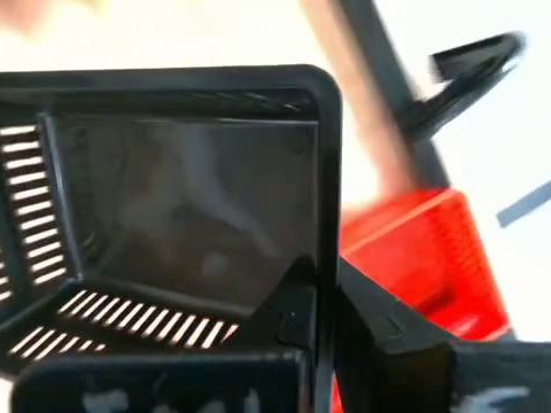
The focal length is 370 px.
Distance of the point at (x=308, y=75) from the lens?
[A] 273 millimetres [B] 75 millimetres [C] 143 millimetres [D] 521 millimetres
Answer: [B] 75 millimetres
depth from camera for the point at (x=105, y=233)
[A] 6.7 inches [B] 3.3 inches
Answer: [A] 6.7 inches
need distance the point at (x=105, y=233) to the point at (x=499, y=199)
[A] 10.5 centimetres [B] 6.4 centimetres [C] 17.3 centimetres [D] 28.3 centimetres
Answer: [D] 28.3 centimetres
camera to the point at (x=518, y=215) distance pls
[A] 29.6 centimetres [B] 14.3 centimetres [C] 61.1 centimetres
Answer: [A] 29.6 centimetres
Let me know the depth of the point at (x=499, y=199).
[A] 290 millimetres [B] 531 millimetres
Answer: [A] 290 millimetres
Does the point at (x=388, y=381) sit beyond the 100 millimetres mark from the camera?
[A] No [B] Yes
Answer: [A] No
